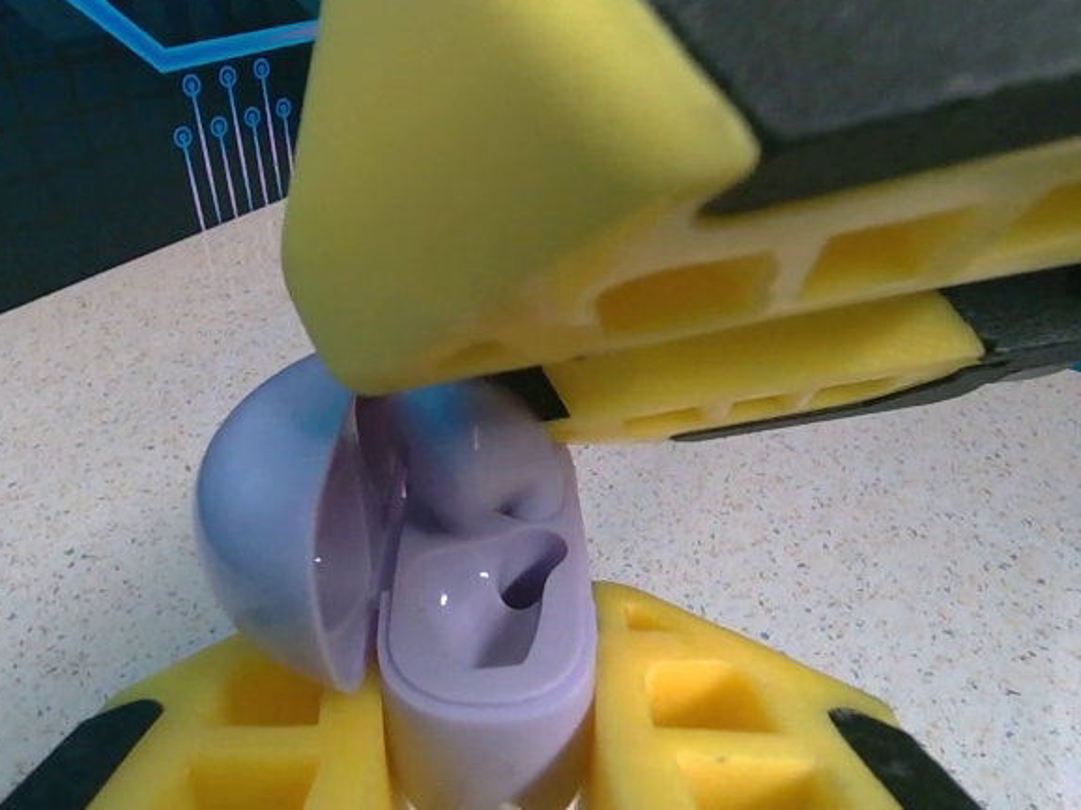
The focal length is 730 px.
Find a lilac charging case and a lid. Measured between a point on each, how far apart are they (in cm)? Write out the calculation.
Lilac charging case: at (401, 530), depth ≈ 7.7 cm
Lid: at (292, 502), depth ≈ 5.9 cm
Offset in the image plane ≈ 0.9 cm
Depth offset = 7.7 - 5.9 = 1.8 cm
Distance = sqrt(offset in the image plane^2 + depth offset^2) = sqrt(0.9^2 + 1.8^2) = 2.0 cm
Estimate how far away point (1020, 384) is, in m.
0.487
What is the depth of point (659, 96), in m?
0.031
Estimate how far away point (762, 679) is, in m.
0.063
